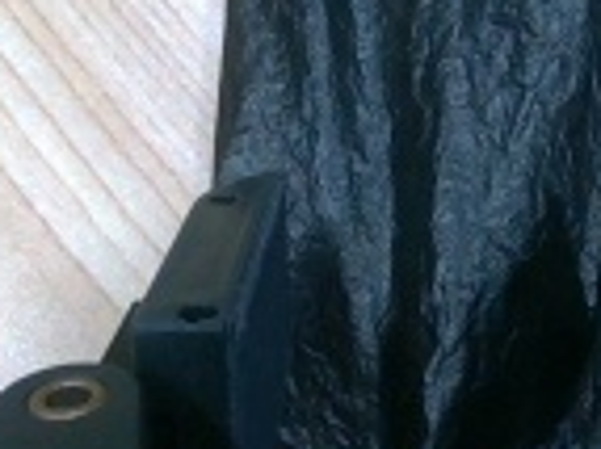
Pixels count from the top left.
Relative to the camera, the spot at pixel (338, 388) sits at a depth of 0.113 metres.
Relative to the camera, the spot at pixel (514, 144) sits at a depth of 0.123 metres.
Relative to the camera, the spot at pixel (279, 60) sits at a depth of 0.127 metres.
